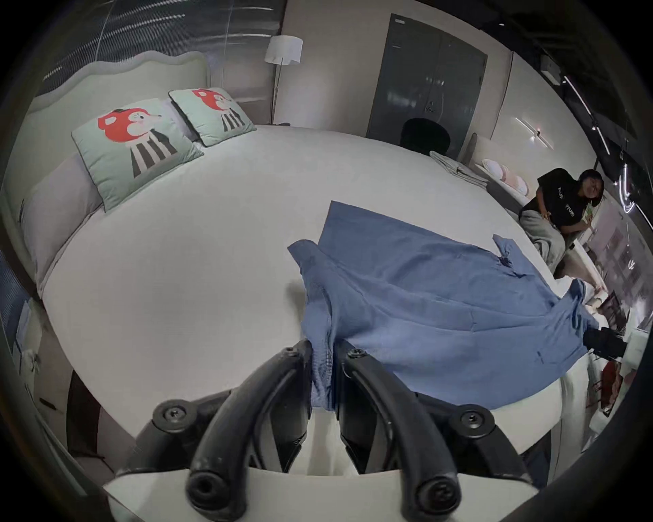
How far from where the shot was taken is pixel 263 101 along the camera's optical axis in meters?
1.757

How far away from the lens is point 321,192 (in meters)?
0.419

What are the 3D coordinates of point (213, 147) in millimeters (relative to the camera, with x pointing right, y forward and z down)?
(-486, 644, -490)

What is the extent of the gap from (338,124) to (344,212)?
2545 mm

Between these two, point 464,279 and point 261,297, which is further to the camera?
point 464,279

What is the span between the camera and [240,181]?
1.387 ft

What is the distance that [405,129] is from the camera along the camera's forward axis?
4.921 feet

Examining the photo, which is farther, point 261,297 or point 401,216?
point 401,216

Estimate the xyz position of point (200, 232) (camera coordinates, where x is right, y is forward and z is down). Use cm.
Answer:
(-21.6, 28.2, -4.8)

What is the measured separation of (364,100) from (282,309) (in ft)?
9.187

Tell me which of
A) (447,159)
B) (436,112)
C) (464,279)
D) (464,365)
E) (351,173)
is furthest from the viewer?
(436,112)

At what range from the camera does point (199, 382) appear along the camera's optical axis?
14.0 centimetres

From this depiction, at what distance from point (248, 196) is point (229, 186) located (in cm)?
8.0

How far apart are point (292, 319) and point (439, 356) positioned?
6.74 inches

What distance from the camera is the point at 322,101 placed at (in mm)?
1979

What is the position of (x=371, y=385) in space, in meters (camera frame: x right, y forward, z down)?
(0.017, 0.064, 0.048)

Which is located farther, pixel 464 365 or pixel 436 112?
pixel 436 112

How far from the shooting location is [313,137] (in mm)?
850

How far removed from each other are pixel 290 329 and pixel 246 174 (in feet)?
1.421

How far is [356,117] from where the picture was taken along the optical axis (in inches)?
82.80

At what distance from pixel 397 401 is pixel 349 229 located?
11.37 inches

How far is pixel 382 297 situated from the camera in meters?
0.224

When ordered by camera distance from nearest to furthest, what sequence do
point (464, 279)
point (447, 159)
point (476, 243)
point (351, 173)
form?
point (464, 279), point (476, 243), point (351, 173), point (447, 159)
